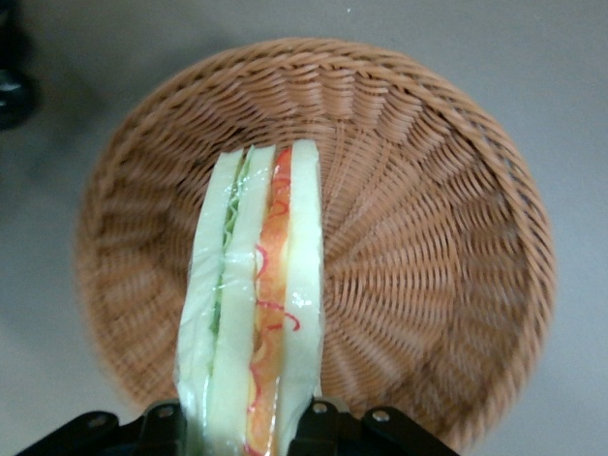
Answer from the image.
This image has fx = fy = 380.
Of the spot at (219, 364) and the spot at (329, 15), the one with the larger depth is the spot at (329, 15).
The picture puts the spot at (579, 116) at a depth of 0.24 m.
In this image, the depth of the spot at (532, 197) is roughly 0.20 m.
Comparing the spot at (210, 223) with the spot at (426, 205), the nearer to the camera is the spot at (210, 223).
The Euclidean distance from the spot at (131, 46) to the spot at (329, 15) measures 0.14 m.
